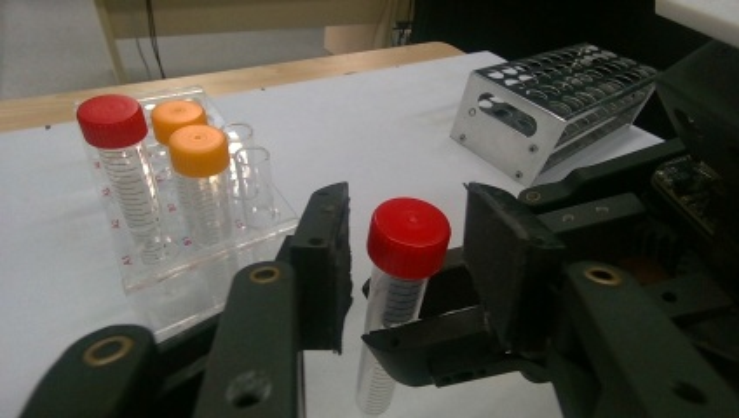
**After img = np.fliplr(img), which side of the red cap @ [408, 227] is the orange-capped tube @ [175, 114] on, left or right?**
right

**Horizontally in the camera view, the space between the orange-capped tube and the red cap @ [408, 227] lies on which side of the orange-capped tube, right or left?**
right

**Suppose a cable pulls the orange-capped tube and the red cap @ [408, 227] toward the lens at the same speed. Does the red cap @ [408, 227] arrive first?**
yes

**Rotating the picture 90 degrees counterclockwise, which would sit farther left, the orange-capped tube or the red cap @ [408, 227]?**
the orange-capped tube

